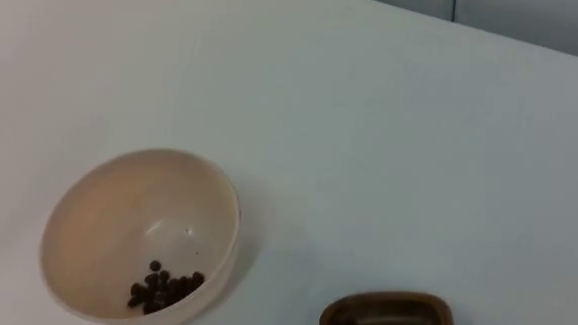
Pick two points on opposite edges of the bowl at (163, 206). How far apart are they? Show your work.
Physical size ≈ 14.5 cm
Edges: (46, 227), (236, 248)
Size in the image = sqrt((236 - 46)^2 + (248 - 227)^2) = 191 px
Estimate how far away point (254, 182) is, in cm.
54.8
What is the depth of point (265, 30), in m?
0.653
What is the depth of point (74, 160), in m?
0.587
